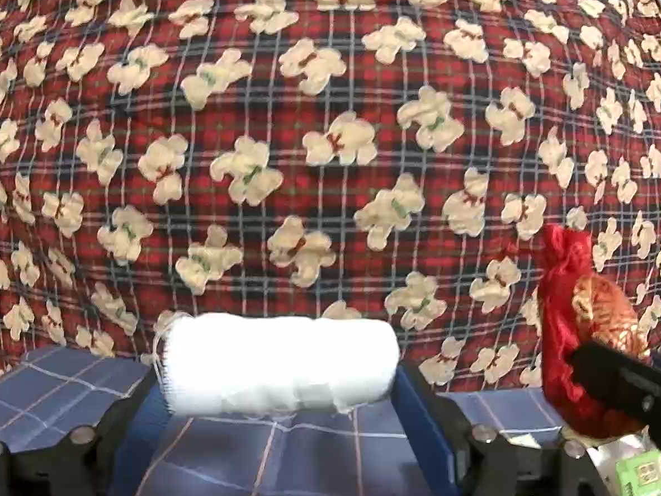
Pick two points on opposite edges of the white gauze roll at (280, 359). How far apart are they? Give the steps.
True size ≈ 3.3 cm
Endpoints: (280, 317), (280, 414)
Size in pixels = 414 − 317 = 97 px
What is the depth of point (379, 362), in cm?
10.7
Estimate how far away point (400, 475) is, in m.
0.263
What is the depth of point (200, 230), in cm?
36.9
